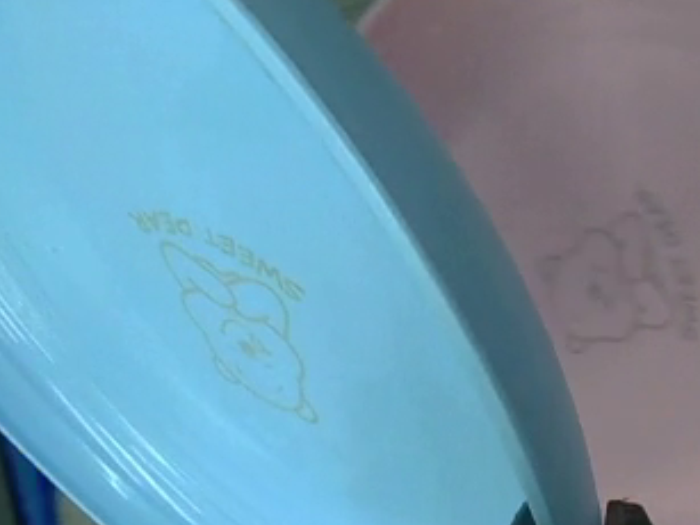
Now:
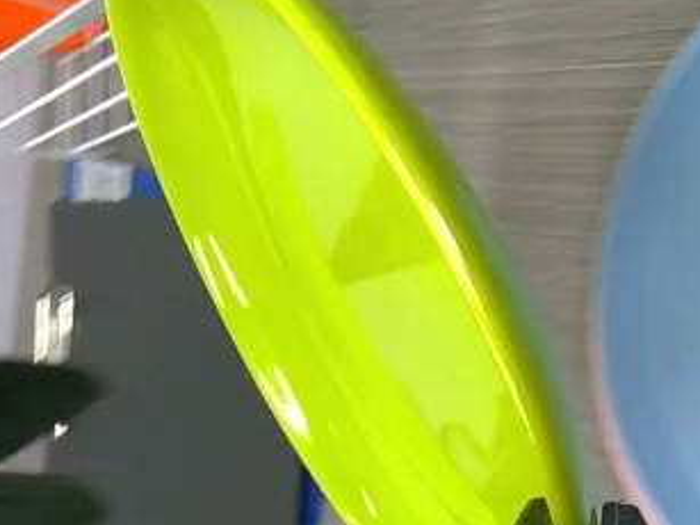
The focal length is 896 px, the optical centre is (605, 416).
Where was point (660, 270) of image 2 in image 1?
hidden
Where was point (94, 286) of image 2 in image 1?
out of view
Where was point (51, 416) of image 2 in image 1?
out of view
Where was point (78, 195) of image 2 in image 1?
out of view
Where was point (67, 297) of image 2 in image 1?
out of view
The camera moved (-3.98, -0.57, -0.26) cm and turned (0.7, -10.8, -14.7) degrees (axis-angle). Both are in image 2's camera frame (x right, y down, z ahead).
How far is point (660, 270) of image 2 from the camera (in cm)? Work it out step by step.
In image 1: hidden, so can't triangulate
Estimated depth ≈ 28.8 cm
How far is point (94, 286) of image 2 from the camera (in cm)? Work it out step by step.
In image 1: out of view, so can't triangulate
Estimated depth ≈ 56.0 cm
